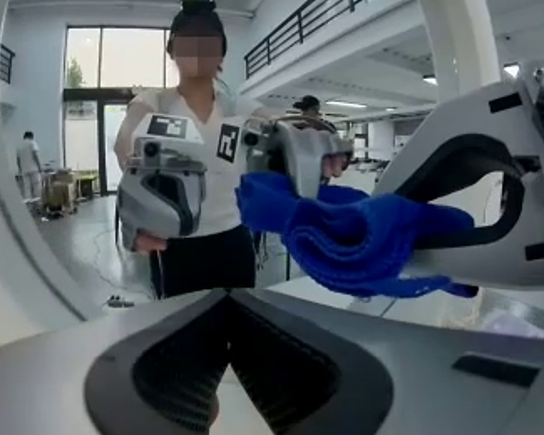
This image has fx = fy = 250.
is the camera less than 2 m away from pixel 315,56
Reply YES or NO.
NO

Which is closer: pixel 42,96, pixel 124,49?
Looks like pixel 42,96.

Give me the range from the camera to pixel 64,2. (in m) Roughly is fine.
Looks like 3.3 m.

